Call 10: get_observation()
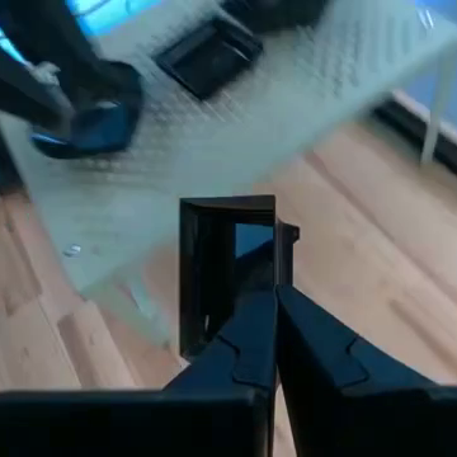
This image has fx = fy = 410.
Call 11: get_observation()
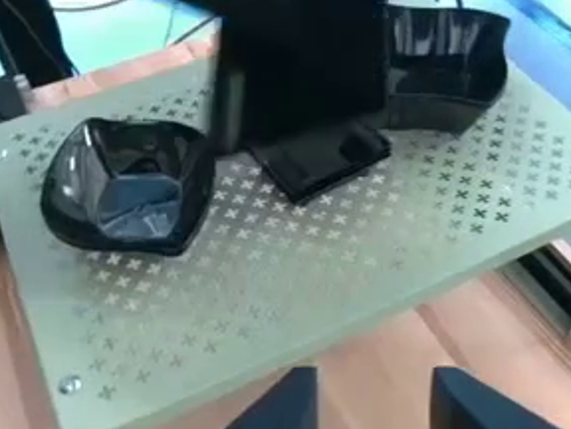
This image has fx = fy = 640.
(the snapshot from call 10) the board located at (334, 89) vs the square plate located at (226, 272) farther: The board.
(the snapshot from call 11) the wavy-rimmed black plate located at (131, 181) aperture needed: 82 mm.
